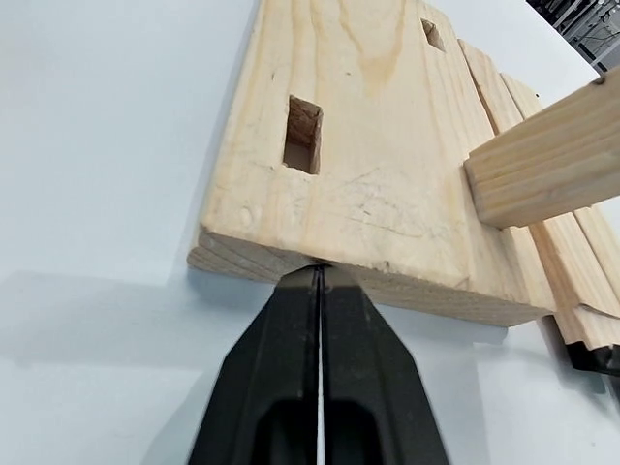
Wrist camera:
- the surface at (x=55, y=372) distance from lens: 3.0 in
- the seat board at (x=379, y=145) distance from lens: 4.5 in
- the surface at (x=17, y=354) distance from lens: 2.9 in
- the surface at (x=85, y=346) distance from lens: 3.2 in
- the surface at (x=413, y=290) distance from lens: 4.0 in
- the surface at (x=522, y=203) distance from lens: 4.6 in
